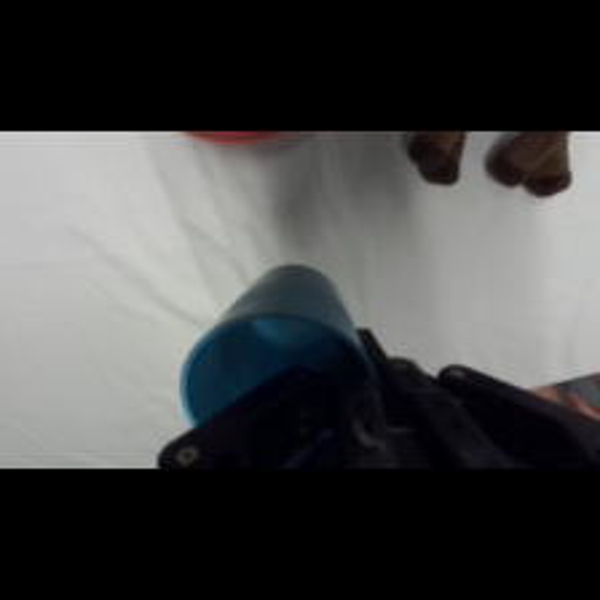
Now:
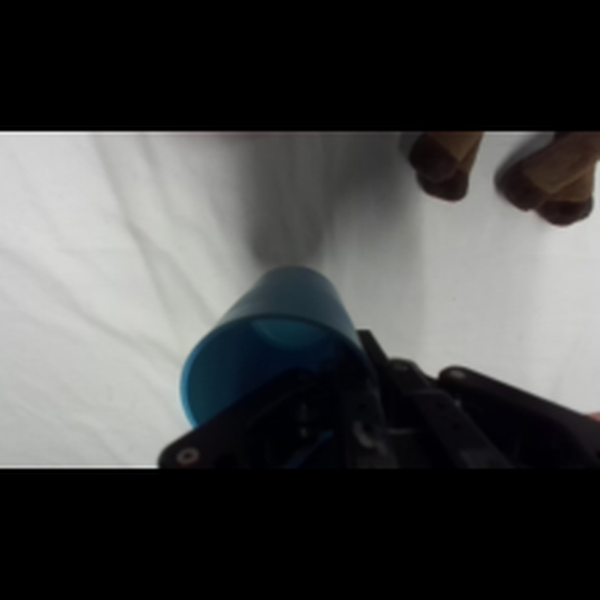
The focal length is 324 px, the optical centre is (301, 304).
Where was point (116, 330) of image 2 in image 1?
[182, 315]
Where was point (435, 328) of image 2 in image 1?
[447, 297]
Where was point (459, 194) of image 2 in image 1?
[452, 178]
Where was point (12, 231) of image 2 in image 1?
[106, 240]
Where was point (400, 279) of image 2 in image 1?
[411, 256]
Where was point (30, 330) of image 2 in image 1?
[117, 319]
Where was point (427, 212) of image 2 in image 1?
[428, 197]
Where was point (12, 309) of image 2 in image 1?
[104, 302]
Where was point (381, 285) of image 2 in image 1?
[395, 262]
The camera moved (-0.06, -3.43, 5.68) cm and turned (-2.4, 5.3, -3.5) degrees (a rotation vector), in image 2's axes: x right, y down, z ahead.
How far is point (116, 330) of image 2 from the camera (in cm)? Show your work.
In image 1: (182, 315)
Lens distortion: small
Corrected for the turn = (182, 315) rotated by (2.4, -5.3, 3.5) degrees = (147, 293)
Shift in y = 293 - 330 = -37 px
Pixels from centre = 293 - 304 = -11 px
Depth = (focal length * move down - pixels from centre * move ahead) / shift = (324 * (-3.43) - (-11) * 5.68) / (-37) = (-1111.32 - (-62.48)) / (-37) = -1048.84 / (-37) = 28.3 cm
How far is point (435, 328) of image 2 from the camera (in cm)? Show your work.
In image 1: (447, 297)
Lens distortion: small
Corrected for the turn = (447, 297) rotated by (2.4, -5.3, 3.5) degrees = (413, 292)
Shift in y = 292 - 328 = -36 px
Pixels from centre = 292 - 304 = -12 px
Depth = (focal length * move down - pixels from centre * move ahead) / shift = (324 * (-3.43) - (-12) * 5.68) / (-36) = (-1111.32 - (-68.16)) / (-36) = -1043.16 / (-36) = 29.0 cm
